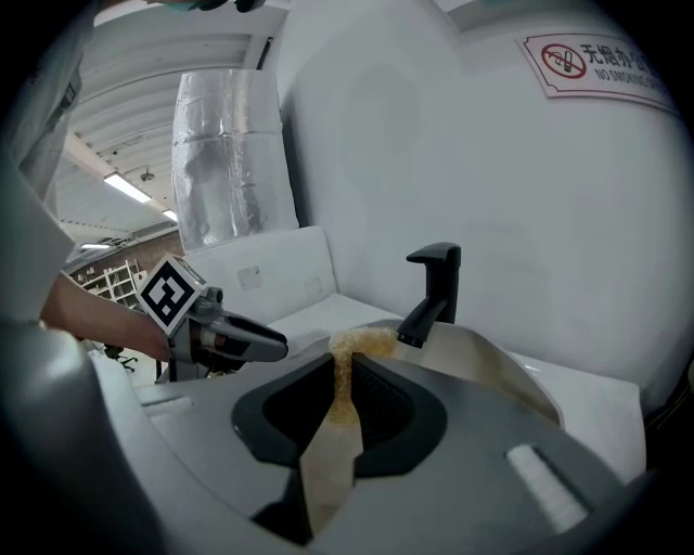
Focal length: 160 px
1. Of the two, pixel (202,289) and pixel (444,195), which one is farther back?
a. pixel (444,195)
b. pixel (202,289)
a.
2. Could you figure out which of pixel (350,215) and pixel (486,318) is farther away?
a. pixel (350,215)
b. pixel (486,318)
a.
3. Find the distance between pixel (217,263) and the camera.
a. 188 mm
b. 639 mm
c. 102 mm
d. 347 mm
d.
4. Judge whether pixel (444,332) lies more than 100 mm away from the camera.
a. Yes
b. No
a.
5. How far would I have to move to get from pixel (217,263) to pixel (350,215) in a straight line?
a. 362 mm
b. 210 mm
a.
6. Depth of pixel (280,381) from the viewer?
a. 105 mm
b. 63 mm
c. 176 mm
b.
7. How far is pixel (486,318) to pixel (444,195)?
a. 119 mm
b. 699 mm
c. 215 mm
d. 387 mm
c.
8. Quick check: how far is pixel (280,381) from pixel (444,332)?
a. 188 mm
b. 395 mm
a.
